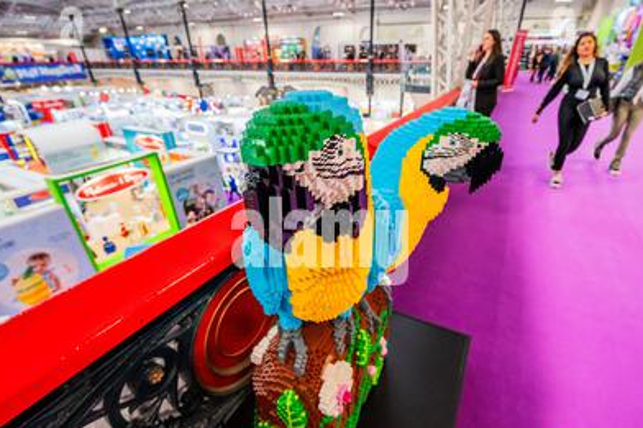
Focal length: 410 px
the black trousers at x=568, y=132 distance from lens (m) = 4.78
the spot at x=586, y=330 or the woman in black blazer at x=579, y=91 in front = spot at x=586, y=330
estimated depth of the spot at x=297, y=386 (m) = 1.75
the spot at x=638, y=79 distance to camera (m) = 4.86
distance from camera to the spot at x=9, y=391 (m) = 1.30
